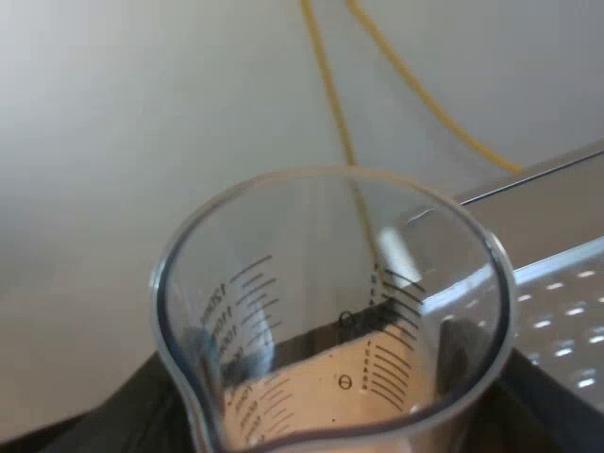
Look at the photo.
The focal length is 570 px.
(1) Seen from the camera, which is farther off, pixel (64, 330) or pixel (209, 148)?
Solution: Pixel (64, 330)
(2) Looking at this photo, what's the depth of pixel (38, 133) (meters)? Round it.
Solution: Around 0.96 m
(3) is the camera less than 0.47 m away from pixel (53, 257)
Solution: No
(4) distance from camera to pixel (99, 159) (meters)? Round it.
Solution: Around 1.02 m
